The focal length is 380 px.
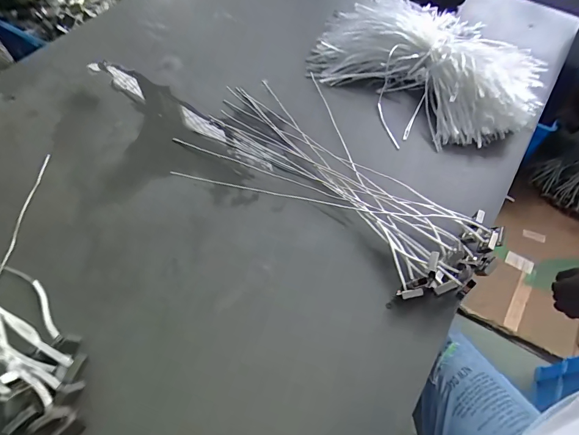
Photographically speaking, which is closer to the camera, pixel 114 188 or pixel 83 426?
pixel 83 426

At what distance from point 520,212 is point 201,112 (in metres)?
1.662

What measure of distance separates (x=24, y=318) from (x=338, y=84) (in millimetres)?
725

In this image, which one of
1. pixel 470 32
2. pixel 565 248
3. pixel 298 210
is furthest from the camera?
pixel 565 248

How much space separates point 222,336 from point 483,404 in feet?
1.296

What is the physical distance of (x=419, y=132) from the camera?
2.527 feet

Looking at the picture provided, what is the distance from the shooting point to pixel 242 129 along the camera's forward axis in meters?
0.742

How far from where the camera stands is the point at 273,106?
30.53 inches

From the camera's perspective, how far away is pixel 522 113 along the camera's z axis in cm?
74.3

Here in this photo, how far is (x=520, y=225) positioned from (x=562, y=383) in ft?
2.933

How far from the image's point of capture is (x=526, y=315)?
4.240 feet

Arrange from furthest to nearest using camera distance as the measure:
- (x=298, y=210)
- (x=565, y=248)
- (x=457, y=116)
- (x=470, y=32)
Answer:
(x=565, y=248) > (x=470, y=32) > (x=457, y=116) > (x=298, y=210)

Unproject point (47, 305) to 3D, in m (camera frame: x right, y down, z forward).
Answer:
(-0.343, 0.124, 0.537)

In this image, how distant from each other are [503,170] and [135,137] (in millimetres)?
737

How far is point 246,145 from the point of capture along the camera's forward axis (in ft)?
2.336

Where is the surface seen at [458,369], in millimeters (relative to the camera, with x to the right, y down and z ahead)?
(266, 239, 595)

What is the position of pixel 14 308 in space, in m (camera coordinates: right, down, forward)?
(-0.390, 0.129, 0.537)

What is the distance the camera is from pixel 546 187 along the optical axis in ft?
5.841

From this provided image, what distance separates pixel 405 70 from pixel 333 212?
422 millimetres

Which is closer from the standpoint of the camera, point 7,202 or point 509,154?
point 7,202

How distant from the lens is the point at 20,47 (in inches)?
44.13

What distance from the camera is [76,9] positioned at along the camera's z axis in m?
1.060

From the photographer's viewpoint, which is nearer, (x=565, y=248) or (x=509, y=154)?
(x=509, y=154)
